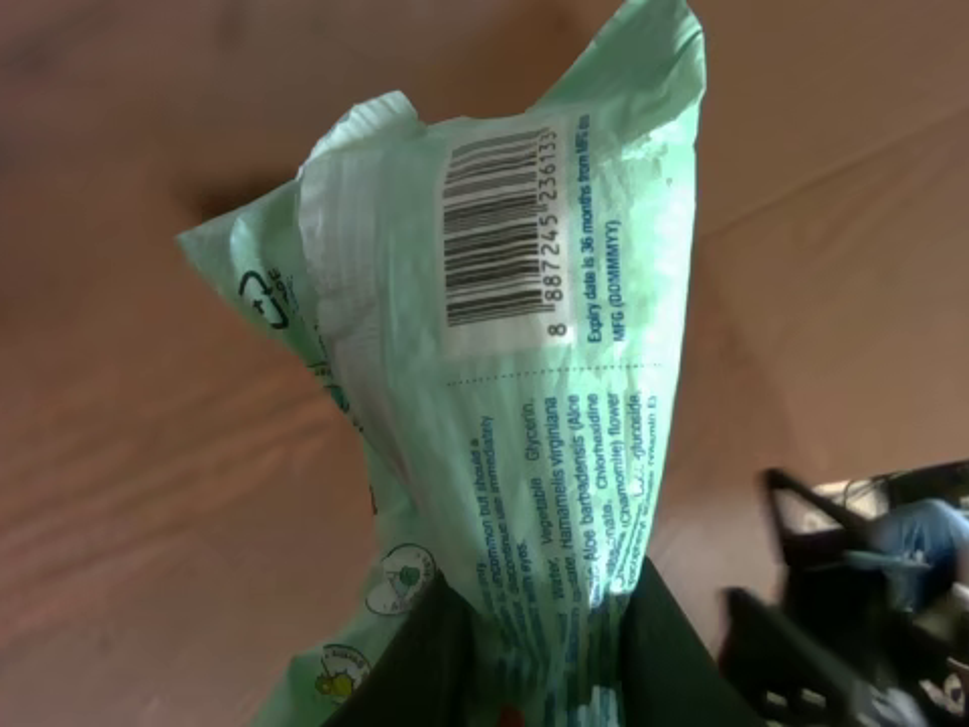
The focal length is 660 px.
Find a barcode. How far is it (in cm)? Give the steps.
Position in the image: (505, 172)
Edge pixels: (443, 241), (564, 236)
Apparent span = sqrt((564 - 443)^2 + (241 - 236)^2) = 121 px
Physical span: about 1.4 cm
Distance = focal length * physical span / apparent span = 660 * 1.4 / 121 = 7.6 cm
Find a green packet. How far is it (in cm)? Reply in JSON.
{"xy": [459, 263], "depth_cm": 7.5}
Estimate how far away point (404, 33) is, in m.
0.61
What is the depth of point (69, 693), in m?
0.27
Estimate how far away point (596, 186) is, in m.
0.07
